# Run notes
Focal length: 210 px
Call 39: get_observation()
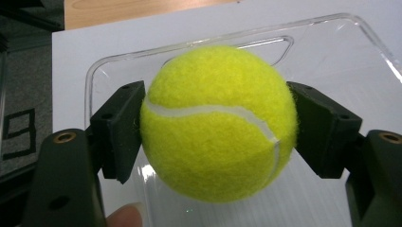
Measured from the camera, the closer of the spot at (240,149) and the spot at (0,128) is the spot at (240,149).
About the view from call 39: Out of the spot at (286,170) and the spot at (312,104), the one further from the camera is the spot at (286,170).
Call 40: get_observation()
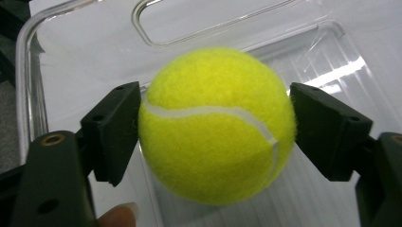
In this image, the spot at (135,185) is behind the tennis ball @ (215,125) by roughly 6 cm.
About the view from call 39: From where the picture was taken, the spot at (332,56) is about 21 cm away.
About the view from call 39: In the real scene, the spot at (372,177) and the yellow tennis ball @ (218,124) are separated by 5 cm, point to point.
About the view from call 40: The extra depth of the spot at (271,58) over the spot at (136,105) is 4 cm.
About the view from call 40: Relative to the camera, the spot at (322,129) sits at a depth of 8 cm.
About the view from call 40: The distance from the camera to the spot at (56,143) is 7 cm.
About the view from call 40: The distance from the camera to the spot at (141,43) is 16 cm.
